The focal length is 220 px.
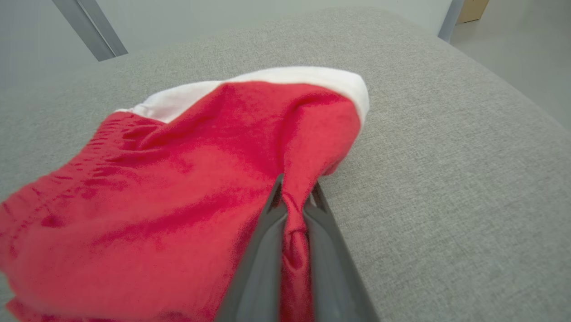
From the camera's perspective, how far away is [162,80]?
0.22 m

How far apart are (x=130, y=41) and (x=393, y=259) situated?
2.228 ft

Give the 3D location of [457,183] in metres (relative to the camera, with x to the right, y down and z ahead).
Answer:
(0.113, 0.015, 0.144)

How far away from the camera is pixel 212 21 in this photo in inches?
21.20

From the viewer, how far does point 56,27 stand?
452 millimetres

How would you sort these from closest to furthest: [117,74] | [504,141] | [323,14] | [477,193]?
1. [477,193]
2. [504,141]
3. [117,74]
4. [323,14]

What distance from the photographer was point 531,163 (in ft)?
0.49

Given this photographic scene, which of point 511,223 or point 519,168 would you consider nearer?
point 511,223

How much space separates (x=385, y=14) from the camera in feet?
1.04

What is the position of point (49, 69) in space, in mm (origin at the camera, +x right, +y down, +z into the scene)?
(-567, -219, 504)

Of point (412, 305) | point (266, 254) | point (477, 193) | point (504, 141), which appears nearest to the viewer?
point (266, 254)

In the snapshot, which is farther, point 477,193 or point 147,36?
point 147,36

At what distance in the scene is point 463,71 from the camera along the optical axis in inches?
8.54

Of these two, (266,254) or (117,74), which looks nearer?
(266,254)

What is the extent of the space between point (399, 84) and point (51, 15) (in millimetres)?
682

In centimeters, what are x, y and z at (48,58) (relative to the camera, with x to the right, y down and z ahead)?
(-55.3, -23.9, 48.7)

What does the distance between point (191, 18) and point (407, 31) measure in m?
0.48

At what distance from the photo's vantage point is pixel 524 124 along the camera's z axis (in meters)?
0.17

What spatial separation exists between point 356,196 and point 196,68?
0.675ft

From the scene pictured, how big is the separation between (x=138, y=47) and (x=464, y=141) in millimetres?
672

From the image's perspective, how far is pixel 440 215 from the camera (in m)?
0.13

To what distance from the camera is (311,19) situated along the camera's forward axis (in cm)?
30.7

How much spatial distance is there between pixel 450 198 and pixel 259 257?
0.439 ft
